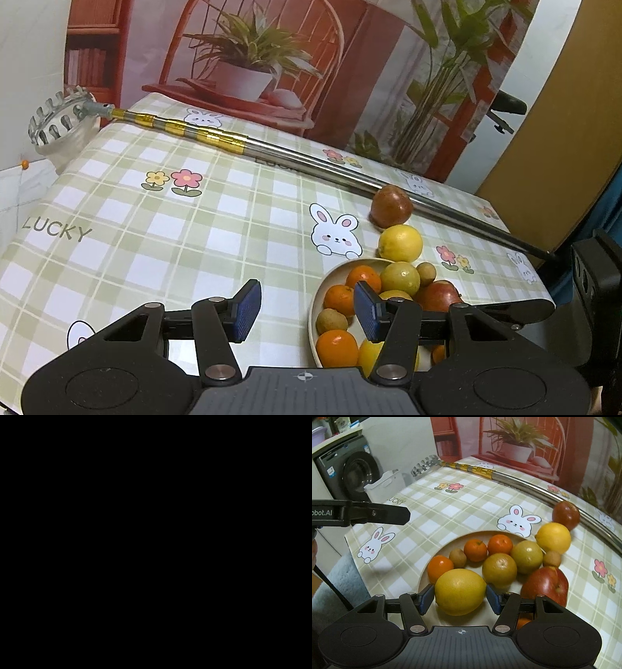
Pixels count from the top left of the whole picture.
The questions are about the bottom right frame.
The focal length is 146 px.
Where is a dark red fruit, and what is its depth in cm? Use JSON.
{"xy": [566, 515], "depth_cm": 21.5}
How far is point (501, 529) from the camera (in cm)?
26.8
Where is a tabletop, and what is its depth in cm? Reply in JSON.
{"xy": [471, 504], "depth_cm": 32.3}
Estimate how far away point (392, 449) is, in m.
1.035
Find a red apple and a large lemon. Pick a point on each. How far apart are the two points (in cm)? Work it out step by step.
Red apple: pixel (546, 584), depth ~ 13.4 cm
Large lemon: pixel (460, 591), depth ~ 12.5 cm
Difference in the image plane ~ 9.2 cm
Depth difference = 13.4 - 12.5 = 0.9 cm
Total distance = sqrt(difference in the image plane**2 + depth difference**2) = sqrt(9.2**2 + 0.9**2) = 9.2 cm
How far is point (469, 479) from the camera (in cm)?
40.1
